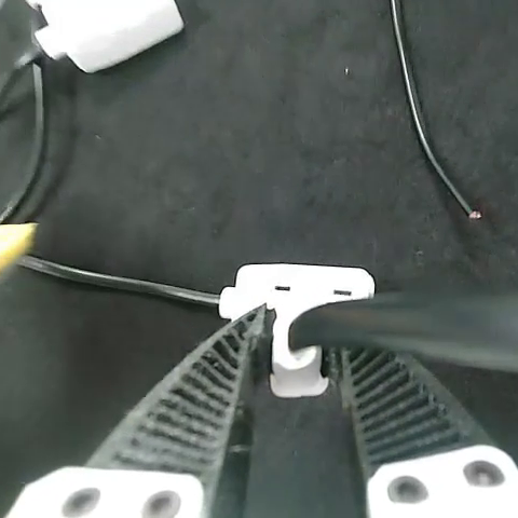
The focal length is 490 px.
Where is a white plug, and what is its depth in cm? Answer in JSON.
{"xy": [99, 32], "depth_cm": 20.1}
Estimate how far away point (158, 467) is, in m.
0.080
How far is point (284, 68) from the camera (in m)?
0.210
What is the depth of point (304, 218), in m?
0.195
